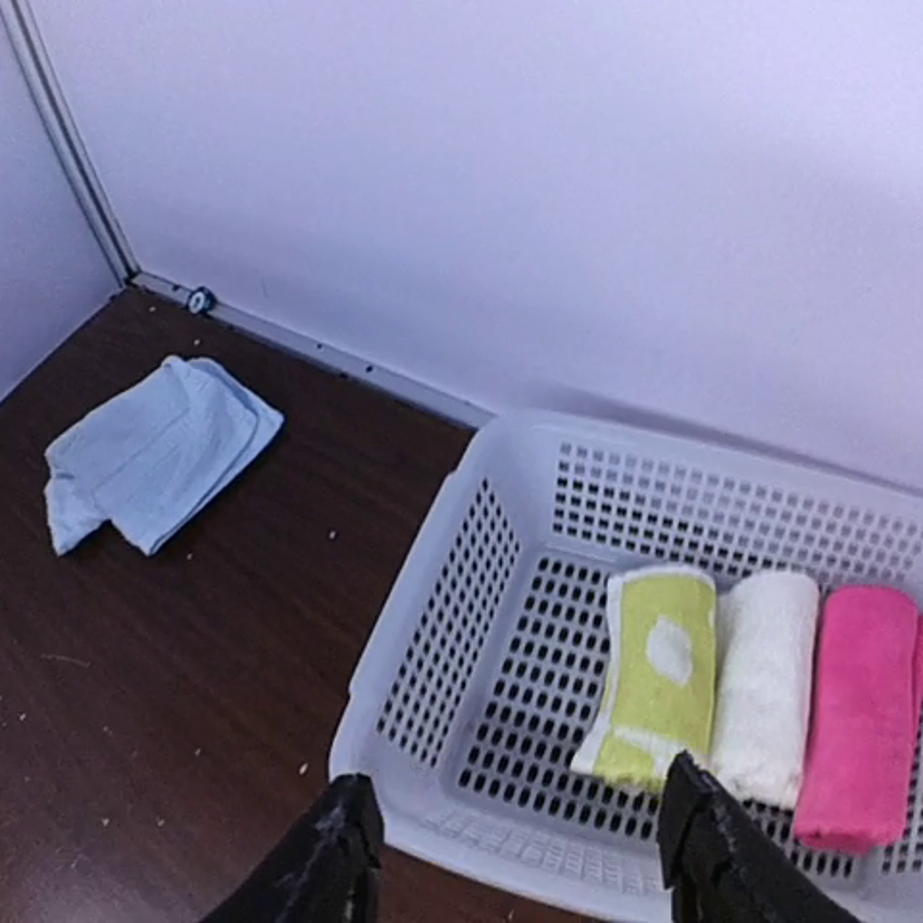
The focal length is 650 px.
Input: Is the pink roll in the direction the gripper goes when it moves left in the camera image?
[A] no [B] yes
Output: A
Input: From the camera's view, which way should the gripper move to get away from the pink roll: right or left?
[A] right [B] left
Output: B
